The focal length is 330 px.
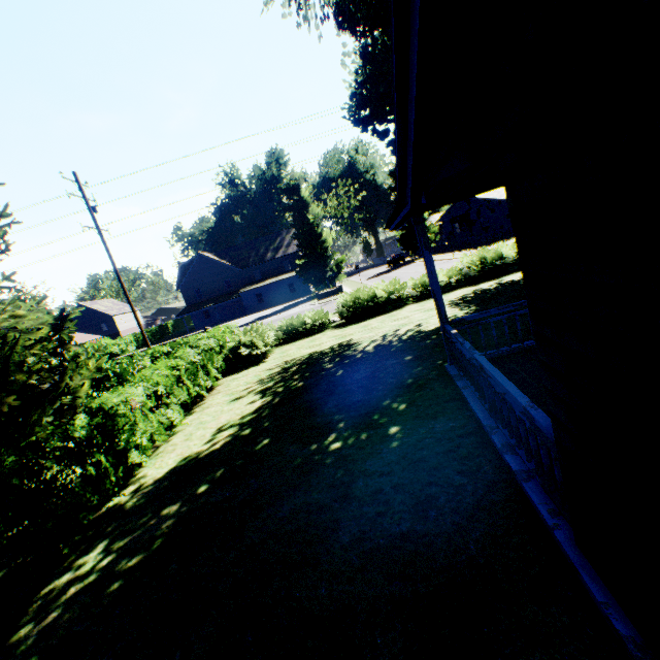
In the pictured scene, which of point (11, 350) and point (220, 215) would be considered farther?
point (220, 215)

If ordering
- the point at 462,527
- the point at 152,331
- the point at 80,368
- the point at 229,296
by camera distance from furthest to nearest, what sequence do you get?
the point at 152,331, the point at 229,296, the point at 80,368, the point at 462,527

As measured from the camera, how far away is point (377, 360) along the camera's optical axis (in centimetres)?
1013

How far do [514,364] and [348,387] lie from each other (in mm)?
3932

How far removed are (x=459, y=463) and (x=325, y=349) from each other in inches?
364

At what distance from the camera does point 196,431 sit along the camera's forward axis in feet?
29.7

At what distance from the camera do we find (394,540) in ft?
12.4

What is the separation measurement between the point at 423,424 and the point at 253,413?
4971mm

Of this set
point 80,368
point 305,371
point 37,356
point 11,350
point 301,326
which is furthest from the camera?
point 301,326

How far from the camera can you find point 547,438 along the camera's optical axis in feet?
10.4

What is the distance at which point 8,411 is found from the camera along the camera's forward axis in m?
6.51

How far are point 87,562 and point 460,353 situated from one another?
7113 millimetres

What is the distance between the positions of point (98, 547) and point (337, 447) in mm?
4205

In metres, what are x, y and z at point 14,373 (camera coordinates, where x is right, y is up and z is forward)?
(-5.73, -0.80, 6.00)

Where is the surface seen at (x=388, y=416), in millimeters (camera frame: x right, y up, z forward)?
(1164, -1721, 6594)

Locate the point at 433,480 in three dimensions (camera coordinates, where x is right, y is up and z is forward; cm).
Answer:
(141, -205, 450)

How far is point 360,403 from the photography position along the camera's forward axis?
297 inches

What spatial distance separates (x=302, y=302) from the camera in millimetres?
39656

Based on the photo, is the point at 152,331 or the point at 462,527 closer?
the point at 462,527

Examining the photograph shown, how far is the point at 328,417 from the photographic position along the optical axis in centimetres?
738

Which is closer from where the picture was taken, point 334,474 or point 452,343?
point 334,474

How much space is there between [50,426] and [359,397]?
20.9ft

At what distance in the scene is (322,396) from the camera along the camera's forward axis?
8.69m
